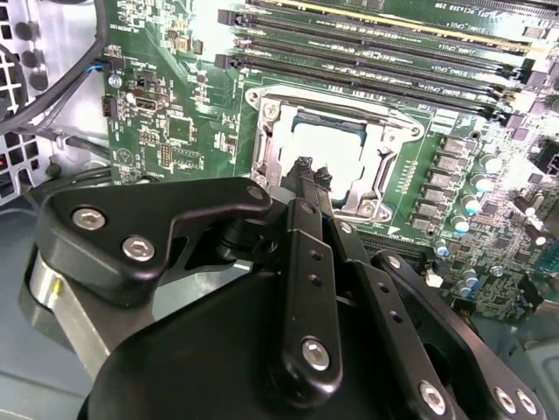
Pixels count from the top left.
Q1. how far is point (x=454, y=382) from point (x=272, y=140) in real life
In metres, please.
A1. 0.153 metres.

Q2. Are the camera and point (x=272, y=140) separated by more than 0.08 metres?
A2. Yep.

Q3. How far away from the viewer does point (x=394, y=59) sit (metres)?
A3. 0.177 metres.

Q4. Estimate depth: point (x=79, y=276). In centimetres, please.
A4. 6.9 centimetres.

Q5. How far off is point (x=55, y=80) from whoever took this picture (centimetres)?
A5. 23.6 centimetres.

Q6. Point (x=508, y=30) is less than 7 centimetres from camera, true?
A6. Nope.

